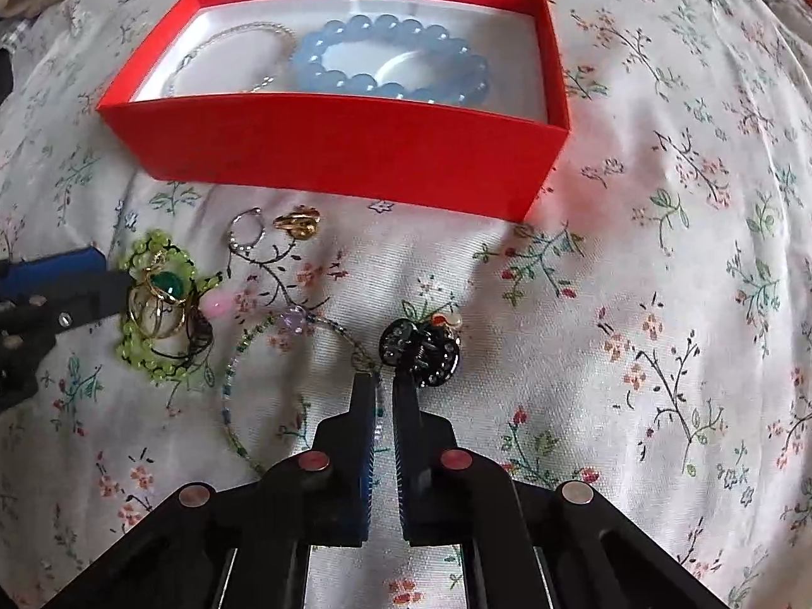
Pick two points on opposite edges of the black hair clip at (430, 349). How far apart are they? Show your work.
True size ≈ 2.8 cm
Endpoints: (379, 349), (459, 349)
Size in the image = 459 - 379 = 80 px
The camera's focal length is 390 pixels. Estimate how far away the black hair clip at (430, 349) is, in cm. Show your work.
Distance = focal length × true size / size in the image = 390 × 2.8 / 80 = 13.7 cm
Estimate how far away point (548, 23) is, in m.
0.119
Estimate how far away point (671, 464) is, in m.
0.108
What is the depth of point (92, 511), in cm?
11.3
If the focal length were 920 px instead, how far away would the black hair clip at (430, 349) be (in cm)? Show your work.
Distance = focal length × true size / size in the image = 920 × 2.8 / 80 = 32.2 cm
